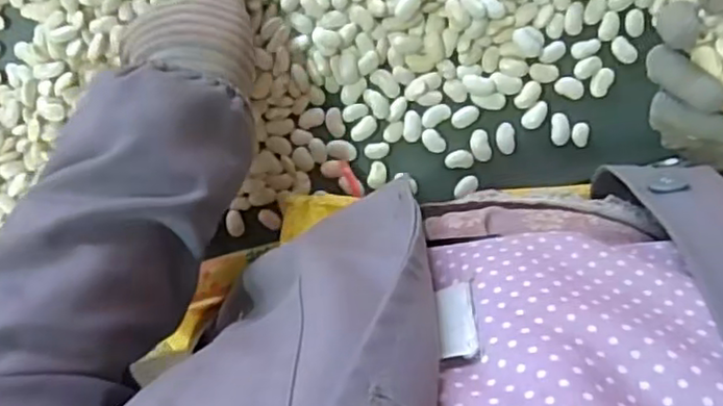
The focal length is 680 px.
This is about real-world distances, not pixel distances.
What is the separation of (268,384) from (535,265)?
10.0cm

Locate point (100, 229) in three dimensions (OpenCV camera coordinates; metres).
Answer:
(-0.132, 0.013, 0.347)

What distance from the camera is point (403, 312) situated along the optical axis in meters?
0.203

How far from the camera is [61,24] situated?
19.95 inches

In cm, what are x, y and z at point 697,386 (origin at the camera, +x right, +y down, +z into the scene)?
(9.2, 5.0, 18.7)

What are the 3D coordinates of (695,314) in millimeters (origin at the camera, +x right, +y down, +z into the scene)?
(106, 35, 217)

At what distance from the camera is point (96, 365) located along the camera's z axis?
0.332 meters

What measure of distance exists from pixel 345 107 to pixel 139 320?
0.734 ft

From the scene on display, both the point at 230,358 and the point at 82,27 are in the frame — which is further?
the point at 82,27

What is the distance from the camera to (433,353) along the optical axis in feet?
0.660

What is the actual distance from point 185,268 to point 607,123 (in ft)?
1.014

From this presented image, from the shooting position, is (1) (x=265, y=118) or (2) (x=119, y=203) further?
(1) (x=265, y=118)

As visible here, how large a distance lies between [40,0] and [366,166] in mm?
273

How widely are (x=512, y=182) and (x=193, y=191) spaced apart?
9.54 inches

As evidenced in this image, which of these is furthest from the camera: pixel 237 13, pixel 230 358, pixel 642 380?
pixel 237 13

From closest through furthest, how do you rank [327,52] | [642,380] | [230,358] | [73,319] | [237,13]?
[642,380] → [230,358] → [73,319] → [237,13] → [327,52]

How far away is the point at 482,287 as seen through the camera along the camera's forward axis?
234mm

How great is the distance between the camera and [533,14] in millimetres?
488

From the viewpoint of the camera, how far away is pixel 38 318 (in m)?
0.317

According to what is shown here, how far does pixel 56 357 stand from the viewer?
317mm

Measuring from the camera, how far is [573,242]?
9.96 inches

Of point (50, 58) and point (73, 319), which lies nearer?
point (73, 319)

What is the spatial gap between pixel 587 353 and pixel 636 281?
5.0cm
